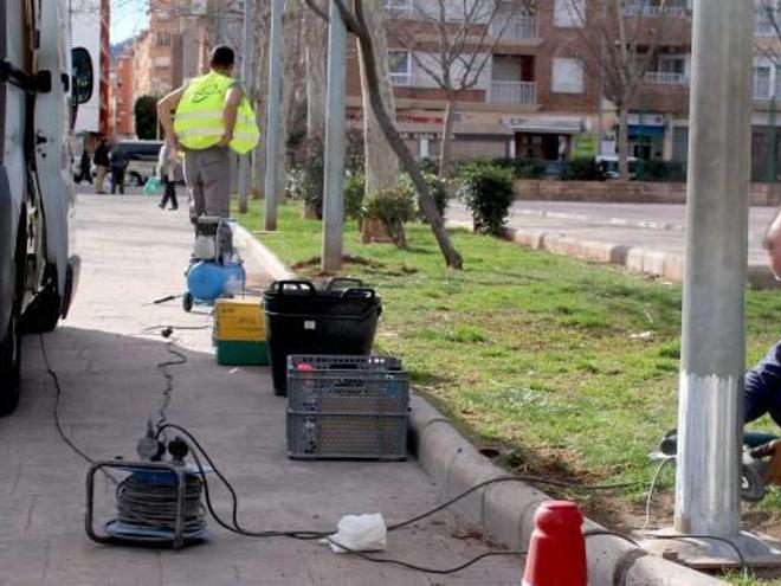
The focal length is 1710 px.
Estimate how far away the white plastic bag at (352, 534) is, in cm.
612.9
